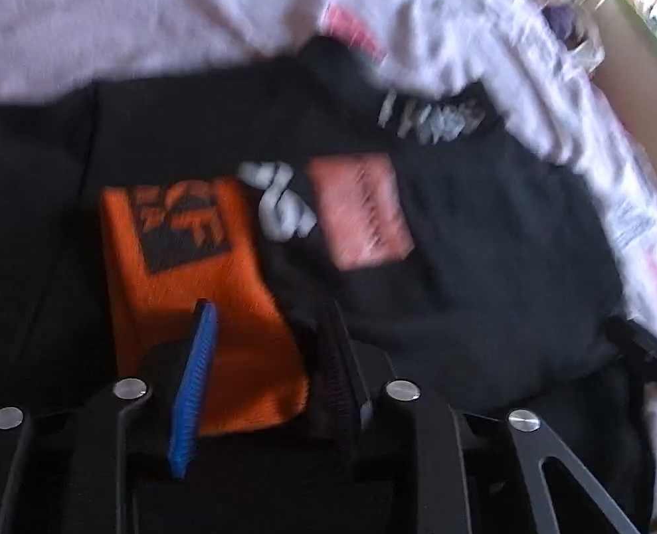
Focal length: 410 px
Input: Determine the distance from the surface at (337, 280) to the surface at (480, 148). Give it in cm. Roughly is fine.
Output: Roughly 16 cm.
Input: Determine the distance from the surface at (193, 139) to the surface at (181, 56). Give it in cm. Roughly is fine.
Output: Roughly 7 cm.
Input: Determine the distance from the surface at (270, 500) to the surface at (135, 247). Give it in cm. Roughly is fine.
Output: Roughly 9 cm.
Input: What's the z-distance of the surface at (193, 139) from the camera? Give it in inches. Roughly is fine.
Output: Looks like 6 in.
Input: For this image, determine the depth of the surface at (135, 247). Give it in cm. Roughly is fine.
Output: 12 cm or so.
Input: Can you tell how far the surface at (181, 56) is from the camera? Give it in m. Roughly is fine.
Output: 0.18 m.
